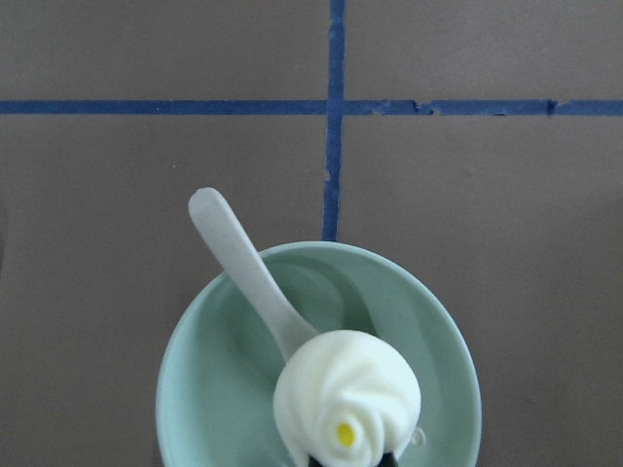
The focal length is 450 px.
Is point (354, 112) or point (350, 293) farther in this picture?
point (354, 112)

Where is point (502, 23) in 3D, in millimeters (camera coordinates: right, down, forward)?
(118, -130, 279)

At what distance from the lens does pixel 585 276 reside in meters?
0.24

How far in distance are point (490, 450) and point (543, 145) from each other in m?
0.17

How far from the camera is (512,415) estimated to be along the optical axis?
0.759 ft

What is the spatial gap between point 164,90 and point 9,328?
17.4cm

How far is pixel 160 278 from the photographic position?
26.6cm

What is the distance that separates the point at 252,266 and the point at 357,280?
2.00 inches

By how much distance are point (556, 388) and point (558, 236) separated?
0.08 meters

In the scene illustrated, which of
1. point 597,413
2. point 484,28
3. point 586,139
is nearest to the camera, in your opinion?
point 597,413

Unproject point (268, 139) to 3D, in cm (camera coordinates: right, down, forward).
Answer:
(-2.7, -5.7, 27.8)

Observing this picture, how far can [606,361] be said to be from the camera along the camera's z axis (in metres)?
0.23

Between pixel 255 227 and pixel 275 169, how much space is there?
0.04 meters

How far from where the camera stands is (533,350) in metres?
0.24

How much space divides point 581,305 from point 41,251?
1.031 feet

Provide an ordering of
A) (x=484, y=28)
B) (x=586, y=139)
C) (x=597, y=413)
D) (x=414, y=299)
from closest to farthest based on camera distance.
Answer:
1. (x=414, y=299)
2. (x=597, y=413)
3. (x=586, y=139)
4. (x=484, y=28)

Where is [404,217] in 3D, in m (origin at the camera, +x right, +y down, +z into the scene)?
(0.053, -0.008, 0.259)

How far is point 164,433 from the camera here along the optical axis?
198mm

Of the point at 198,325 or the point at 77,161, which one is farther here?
the point at 77,161

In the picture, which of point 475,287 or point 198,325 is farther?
point 475,287

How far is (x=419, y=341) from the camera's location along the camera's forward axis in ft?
0.70

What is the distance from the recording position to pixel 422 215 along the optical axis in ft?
0.85

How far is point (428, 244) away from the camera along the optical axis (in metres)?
0.25
